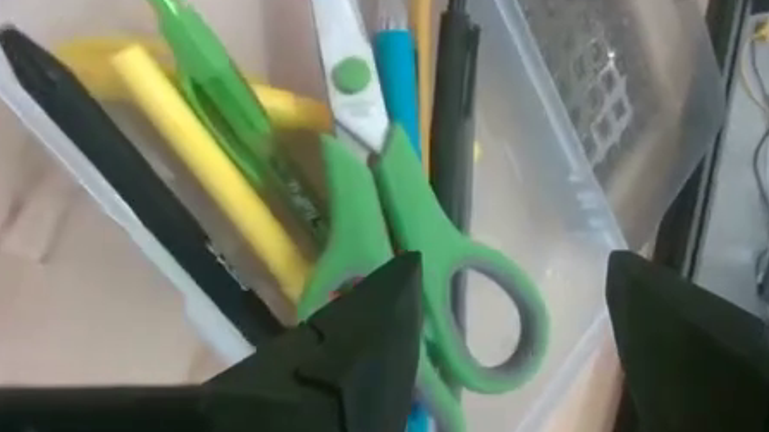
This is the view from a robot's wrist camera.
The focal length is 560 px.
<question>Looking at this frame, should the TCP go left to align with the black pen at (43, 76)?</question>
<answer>Yes</answer>
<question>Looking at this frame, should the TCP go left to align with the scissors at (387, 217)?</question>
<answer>Yes</answer>
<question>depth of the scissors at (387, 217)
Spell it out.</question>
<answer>Sixteen centimetres</answer>
